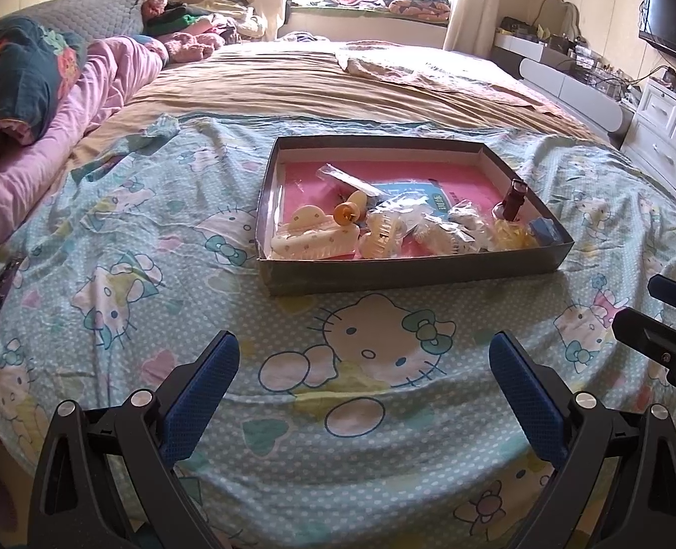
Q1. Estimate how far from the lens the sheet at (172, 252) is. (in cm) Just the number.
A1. 27.3

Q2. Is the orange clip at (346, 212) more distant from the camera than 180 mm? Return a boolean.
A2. True

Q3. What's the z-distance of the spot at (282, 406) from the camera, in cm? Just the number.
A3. 18.1

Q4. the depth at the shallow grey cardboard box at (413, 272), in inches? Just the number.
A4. 9.3

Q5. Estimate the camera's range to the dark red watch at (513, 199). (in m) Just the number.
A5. 0.259

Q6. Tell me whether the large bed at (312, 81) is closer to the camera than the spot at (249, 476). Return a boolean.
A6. False

